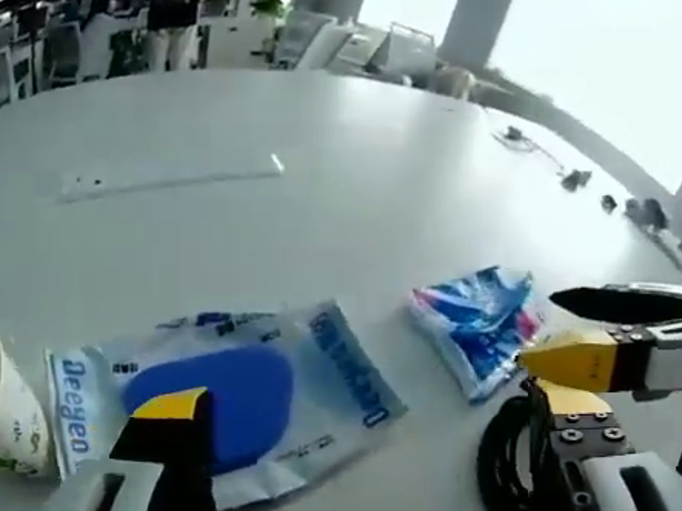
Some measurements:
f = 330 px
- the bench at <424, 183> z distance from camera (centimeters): 45.7
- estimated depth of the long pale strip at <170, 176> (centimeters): 34.0
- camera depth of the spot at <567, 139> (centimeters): 165.9
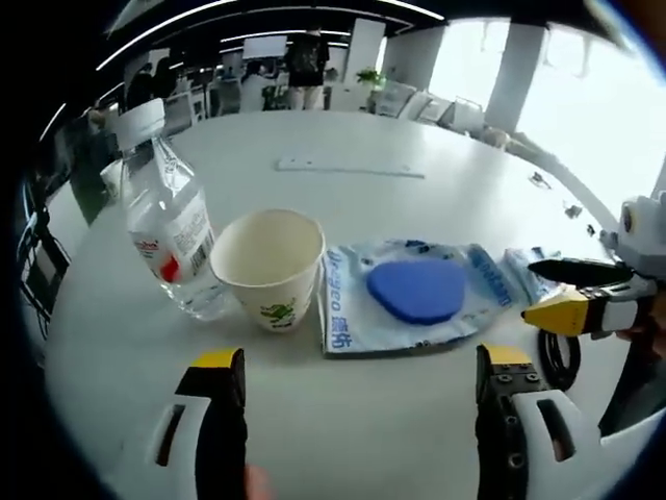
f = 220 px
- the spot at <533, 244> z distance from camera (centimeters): 33.4
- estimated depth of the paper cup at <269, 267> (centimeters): 16.9
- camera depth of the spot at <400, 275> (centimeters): 21.6
